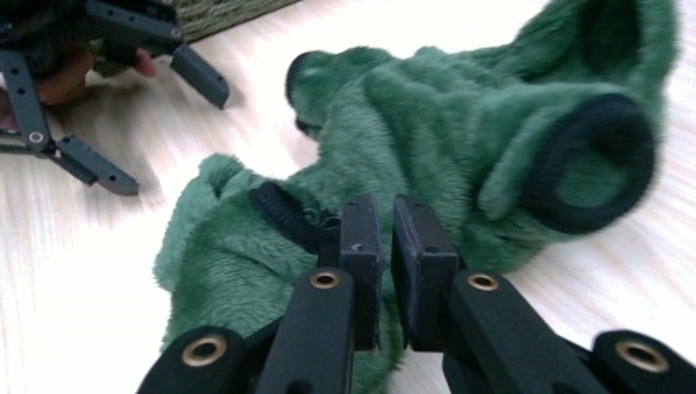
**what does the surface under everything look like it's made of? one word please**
wood

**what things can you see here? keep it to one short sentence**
a fuzzy green cloth item with dark trim, two black grippers, some fingers, a woven item and a pale tabletop.

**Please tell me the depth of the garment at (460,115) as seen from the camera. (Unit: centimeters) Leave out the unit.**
13.8

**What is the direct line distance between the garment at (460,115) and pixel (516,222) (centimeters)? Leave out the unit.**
4.6

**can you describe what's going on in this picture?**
a black gripper is held over a fuzzy green piece of fabric with dark trim on a pale surface, with another gripper at the upper left.

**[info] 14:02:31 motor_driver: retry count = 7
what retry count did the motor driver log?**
7 retries

